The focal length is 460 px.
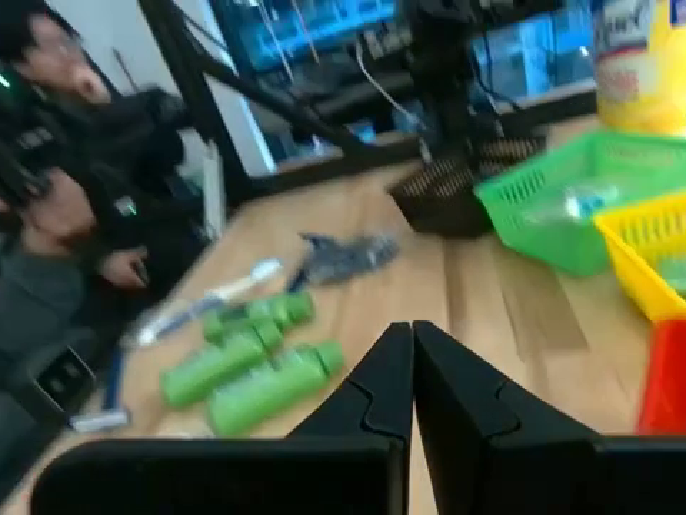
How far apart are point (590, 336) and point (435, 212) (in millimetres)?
206

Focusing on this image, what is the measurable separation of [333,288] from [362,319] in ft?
0.228

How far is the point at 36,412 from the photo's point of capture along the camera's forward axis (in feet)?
1.286

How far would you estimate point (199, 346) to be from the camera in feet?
1.439

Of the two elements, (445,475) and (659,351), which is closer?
(445,475)

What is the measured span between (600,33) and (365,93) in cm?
61.6

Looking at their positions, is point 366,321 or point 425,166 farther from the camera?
point 425,166

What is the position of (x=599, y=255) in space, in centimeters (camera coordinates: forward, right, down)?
(33.7, 19.4, -0.2)

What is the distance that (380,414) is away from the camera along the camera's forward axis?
62 millimetres

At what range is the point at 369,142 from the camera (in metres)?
0.756

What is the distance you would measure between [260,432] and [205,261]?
35.6cm

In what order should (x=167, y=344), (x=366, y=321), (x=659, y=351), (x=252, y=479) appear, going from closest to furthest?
(x=252, y=479)
(x=659, y=351)
(x=366, y=321)
(x=167, y=344)

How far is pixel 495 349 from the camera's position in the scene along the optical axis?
312 mm

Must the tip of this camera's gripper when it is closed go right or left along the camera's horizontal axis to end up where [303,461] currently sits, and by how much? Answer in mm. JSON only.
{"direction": "left", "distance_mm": 21}

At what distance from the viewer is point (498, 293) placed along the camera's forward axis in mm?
366

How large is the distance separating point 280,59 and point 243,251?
3.165 meters

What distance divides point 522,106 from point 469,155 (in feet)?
0.706

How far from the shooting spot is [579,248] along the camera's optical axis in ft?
1.077

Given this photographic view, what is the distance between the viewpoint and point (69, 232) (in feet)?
2.509

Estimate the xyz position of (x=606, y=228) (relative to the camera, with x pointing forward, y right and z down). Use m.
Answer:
(0.293, 0.174, -0.019)

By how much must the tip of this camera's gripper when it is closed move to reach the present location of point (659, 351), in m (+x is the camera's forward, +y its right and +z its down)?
(0.087, 0.123, 0.023)

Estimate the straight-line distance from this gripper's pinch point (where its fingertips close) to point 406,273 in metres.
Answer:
0.331

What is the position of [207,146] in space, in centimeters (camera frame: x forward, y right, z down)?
(75.4, -21.3, -17.7)

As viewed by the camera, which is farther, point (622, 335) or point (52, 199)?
point (52, 199)

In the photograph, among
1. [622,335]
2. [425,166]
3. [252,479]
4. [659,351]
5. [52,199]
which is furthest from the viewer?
[52,199]

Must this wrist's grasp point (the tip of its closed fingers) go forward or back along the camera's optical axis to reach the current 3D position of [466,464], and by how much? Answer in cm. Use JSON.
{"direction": "back", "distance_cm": 4.4}

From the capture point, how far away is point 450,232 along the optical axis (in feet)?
1.520
